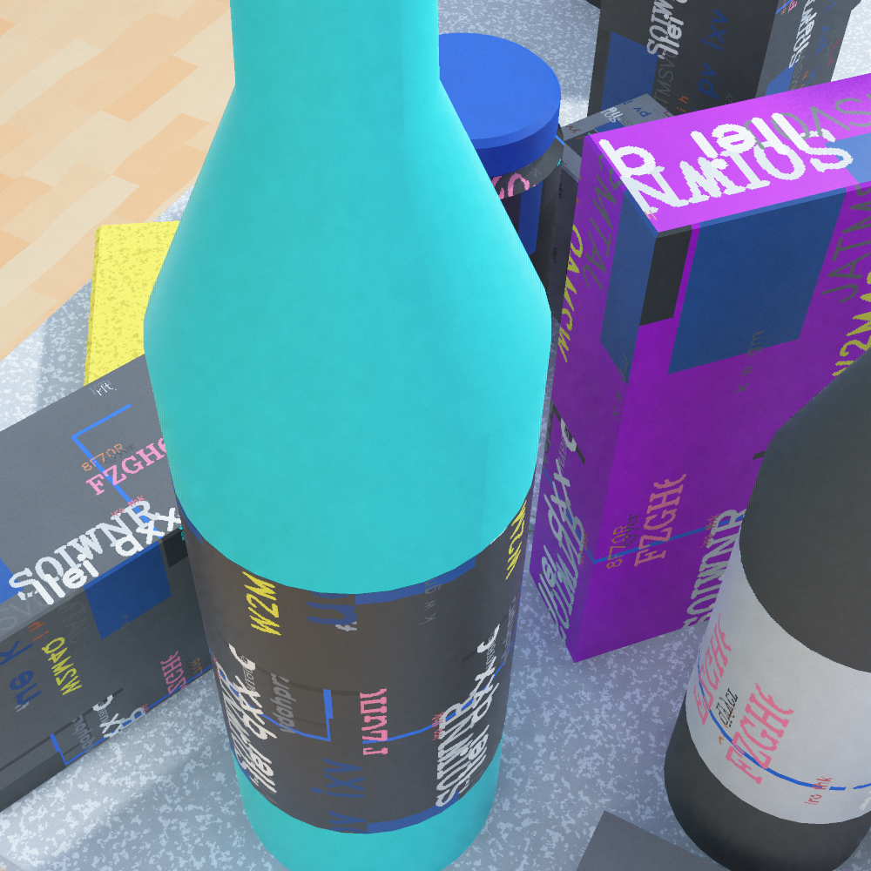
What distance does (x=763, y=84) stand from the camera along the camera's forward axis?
1.585ft

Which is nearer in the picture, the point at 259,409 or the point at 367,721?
the point at 259,409

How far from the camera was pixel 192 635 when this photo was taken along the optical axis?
1.278 feet

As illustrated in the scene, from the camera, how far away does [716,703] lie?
0.331 m

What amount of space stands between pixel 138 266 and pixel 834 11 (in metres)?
0.281

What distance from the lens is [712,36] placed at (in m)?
0.479

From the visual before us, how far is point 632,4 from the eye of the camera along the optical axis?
49.3 cm

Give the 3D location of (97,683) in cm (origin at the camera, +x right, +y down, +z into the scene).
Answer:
(-9.5, 6.9, 37.1)

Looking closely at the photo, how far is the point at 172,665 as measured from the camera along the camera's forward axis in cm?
39.2

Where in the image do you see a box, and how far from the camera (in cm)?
[693,345], 31.1 cm

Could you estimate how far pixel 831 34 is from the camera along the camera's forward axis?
0.516m

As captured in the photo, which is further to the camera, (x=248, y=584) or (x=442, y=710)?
(x=442, y=710)

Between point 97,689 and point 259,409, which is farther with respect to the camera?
point 97,689

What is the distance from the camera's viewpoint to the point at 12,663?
339 mm

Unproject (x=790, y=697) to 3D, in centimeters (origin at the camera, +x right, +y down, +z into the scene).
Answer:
(8.1, 5.9, 30.1)

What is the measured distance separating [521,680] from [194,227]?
0.229 meters

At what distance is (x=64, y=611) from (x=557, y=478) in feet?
0.462

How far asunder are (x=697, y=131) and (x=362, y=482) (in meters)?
0.130
